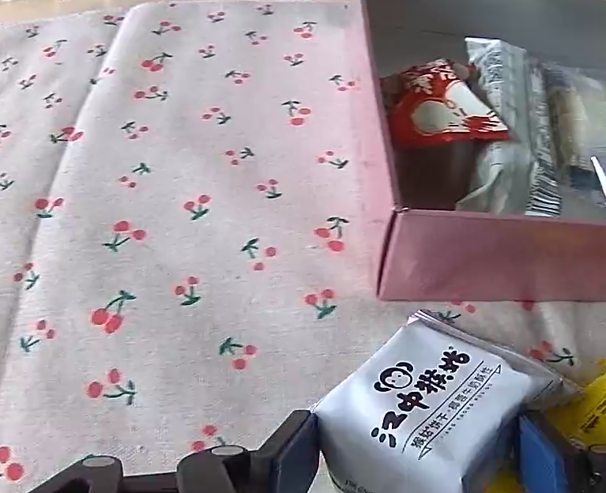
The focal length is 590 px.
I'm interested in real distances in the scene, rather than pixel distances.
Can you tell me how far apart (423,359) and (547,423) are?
0.04 metres

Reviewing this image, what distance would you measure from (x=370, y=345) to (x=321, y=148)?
100mm

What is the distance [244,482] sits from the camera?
0.10 metres

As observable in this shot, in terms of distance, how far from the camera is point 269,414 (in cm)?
17.4

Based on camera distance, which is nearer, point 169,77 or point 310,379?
point 310,379

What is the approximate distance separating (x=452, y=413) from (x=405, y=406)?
1.1 cm

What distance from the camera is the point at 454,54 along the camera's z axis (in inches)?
12.22

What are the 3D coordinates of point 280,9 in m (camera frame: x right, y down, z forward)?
(-0.018, -0.143, 0.336)

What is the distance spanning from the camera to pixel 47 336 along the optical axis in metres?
0.19

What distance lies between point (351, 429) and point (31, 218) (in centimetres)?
16.5

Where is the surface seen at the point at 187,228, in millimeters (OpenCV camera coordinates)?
(-44, -7, 223)

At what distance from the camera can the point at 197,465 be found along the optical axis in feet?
0.32

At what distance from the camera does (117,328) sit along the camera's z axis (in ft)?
0.64

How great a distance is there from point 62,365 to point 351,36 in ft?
0.65

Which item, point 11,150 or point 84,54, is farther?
point 84,54

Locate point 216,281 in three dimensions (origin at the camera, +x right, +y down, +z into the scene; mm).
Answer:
(-31, 12, 207)

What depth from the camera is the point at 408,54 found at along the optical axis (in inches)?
12.05

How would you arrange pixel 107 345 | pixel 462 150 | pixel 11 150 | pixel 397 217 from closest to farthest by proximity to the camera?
pixel 397 217 → pixel 107 345 → pixel 462 150 → pixel 11 150

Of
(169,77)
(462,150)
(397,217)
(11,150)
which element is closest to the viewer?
(397,217)

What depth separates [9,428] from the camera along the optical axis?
6.66 inches

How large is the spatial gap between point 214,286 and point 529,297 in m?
0.11

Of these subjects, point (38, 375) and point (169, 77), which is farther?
point (169, 77)

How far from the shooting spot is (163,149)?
0.25 metres
